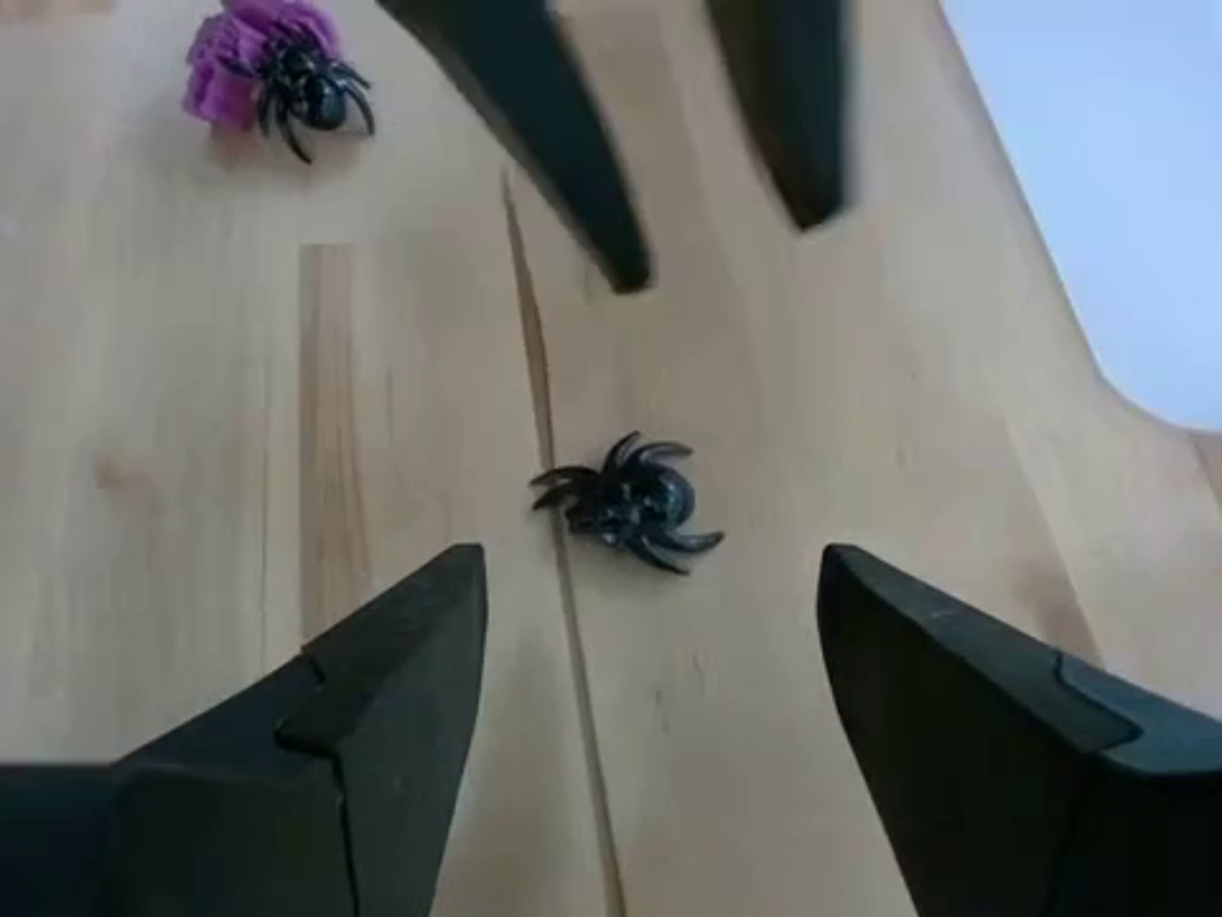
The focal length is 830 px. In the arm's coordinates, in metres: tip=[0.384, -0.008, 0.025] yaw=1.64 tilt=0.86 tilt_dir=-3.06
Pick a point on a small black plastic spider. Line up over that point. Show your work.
Small black plastic spider: pixel (630, 497)
Spot straight below the gripper: (655, 657)
Error right in the picture ≈ -0.004 m
Error up in the picture ≈ 0.026 m
Picture right, in the arm's axes = (cos(yaw), sin(yaw)) = (cos(1.64), sin(1.64)) = (-0.069, 0.998)
Picture up, in the arm's axes = (-sin(yaw), cos(yaw)) = (-0.998, -0.069)
Move = error right × picture right + error up × picture up = -0.004 × (-0.069, 0.998) + 0.026 × (-0.998, -0.069) = (-0.026, -0.006) m
New position = tip + move = (0.384, -0.008) + (-0.026, -0.006) = (0.358, -0.014) m
Distance to move = √((-0.026)² + (-0.006)²) = 0.027 m
Lined up before moving (within 0.02 m)? 0.027 ≥ 0.02, so no
